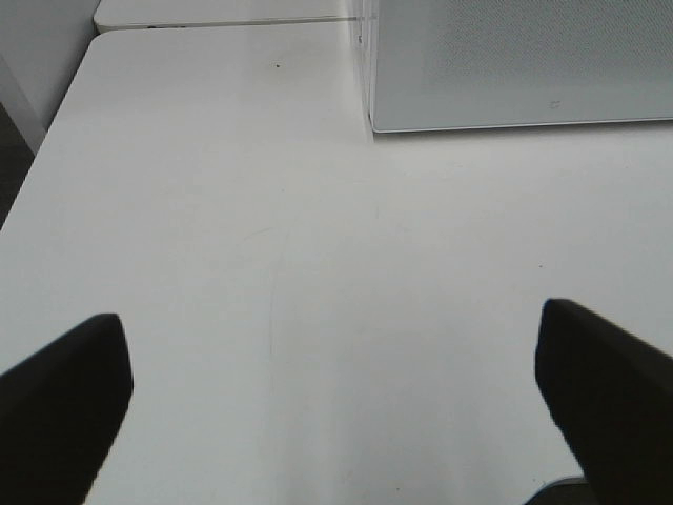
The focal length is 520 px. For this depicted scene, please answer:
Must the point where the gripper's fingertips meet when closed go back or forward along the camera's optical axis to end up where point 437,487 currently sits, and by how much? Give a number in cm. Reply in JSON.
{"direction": "forward", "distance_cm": 21.5}

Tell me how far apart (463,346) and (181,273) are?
0.788 ft

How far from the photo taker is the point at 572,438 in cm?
10.9

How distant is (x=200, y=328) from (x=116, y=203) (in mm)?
169

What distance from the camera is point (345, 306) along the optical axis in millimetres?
422

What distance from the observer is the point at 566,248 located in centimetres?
45.1

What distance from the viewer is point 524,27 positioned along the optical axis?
17.58 inches

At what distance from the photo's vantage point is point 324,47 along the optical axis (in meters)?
0.659

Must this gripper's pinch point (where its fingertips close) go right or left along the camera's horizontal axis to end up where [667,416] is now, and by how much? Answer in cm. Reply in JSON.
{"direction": "right", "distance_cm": 5.1}

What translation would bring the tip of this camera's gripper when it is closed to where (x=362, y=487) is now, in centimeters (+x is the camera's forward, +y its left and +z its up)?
(21.6, -1.8, -13.5)

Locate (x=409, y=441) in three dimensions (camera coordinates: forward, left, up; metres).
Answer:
(0.354, -0.051, -0.144)

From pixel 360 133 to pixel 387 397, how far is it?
0.944 feet

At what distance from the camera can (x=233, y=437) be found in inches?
14.13

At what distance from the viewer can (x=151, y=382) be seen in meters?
0.385

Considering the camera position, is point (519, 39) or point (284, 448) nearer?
point (284, 448)

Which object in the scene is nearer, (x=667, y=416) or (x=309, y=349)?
(x=667, y=416)

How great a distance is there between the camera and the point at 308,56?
64.8cm

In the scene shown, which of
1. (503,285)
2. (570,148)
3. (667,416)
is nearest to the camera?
(667,416)

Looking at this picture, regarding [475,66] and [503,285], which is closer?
[503,285]

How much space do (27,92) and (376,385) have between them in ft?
1.534

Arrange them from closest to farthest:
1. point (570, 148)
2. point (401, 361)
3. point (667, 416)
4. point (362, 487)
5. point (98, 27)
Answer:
point (667, 416), point (362, 487), point (401, 361), point (570, 148), point (98, 27)

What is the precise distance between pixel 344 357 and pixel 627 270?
0.247m

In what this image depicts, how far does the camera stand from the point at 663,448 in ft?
0.265

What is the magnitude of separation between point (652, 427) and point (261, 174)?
0.462 m

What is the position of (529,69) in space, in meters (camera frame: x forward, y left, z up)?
(0.480, -0.179, 0.146)

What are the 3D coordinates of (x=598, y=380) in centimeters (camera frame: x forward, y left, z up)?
(9.8, -4.9, -2.8)

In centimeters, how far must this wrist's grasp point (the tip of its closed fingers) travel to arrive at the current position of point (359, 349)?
28.4
